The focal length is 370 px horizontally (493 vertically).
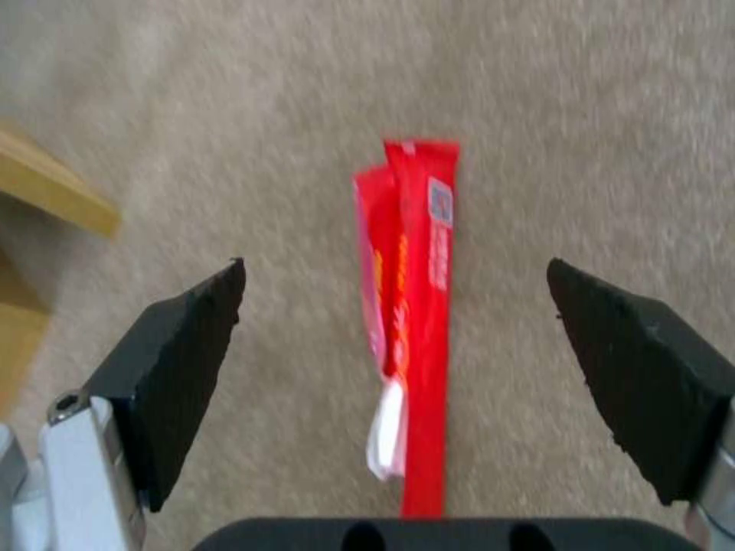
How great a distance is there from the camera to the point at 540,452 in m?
0.231

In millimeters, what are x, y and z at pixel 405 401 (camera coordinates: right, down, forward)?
(21, 53, 213)

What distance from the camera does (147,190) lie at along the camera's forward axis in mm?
439

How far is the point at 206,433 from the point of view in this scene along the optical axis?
0.330 metres

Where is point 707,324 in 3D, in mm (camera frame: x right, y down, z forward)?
(195, 20, 212)

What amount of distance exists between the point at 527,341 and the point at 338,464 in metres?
0.152

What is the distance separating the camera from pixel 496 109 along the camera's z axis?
0.953 ft

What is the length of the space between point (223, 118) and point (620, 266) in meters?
0.392

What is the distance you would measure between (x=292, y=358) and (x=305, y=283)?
0.163 feet

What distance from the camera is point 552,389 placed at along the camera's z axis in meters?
0.236

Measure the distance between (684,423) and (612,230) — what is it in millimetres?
199

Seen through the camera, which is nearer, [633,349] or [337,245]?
[633,349]

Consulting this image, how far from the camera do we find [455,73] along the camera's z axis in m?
0.311

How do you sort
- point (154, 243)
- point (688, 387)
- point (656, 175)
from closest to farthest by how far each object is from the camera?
point (688, 387)
point (656, 175)
point (154, 243)

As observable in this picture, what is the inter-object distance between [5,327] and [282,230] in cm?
32.9

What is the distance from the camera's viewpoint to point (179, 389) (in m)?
0.083

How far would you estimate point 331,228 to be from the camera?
32.5 cm

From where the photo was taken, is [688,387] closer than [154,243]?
Yes

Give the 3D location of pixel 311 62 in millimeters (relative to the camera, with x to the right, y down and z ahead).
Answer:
(-60, -166, 378)

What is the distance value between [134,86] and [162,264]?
228 mm

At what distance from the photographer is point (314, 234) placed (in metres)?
0.332

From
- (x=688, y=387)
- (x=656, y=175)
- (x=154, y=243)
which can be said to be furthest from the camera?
(x=154, y=243)

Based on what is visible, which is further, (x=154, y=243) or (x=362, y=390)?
(x=154, y=243)
